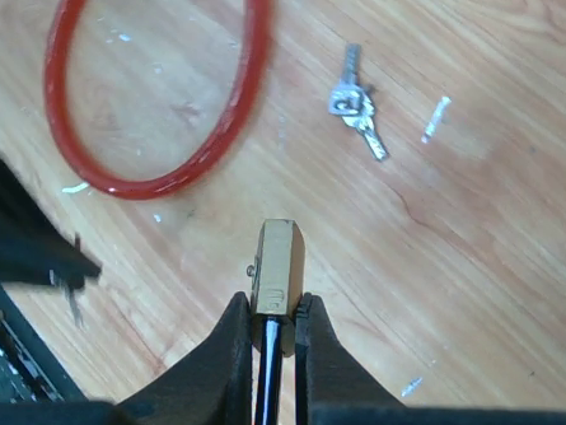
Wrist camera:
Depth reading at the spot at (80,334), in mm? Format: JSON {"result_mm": 391}
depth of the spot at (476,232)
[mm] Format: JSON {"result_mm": 278}
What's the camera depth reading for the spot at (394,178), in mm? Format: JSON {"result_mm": 297}
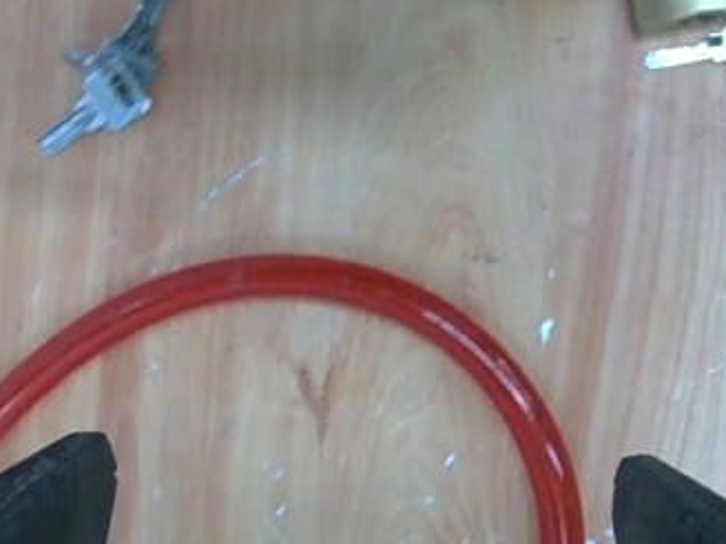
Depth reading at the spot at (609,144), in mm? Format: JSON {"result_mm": 270}
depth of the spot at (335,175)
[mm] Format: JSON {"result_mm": 286}
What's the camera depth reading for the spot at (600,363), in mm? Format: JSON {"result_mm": 269}
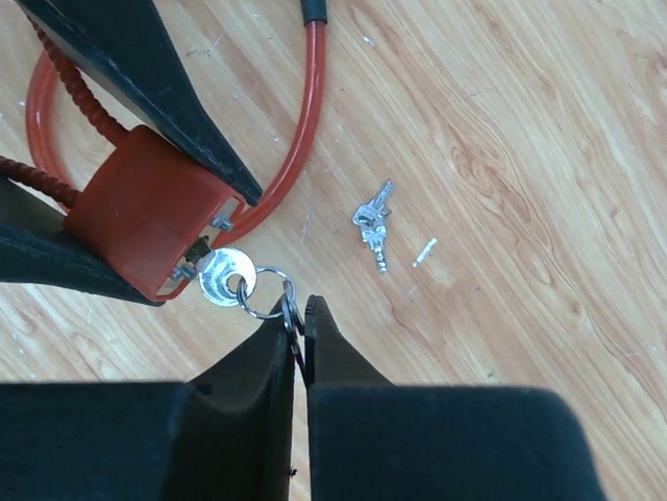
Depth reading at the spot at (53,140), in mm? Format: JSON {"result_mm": 277}
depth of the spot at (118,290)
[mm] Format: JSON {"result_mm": 109}
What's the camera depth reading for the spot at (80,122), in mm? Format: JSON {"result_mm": 280}
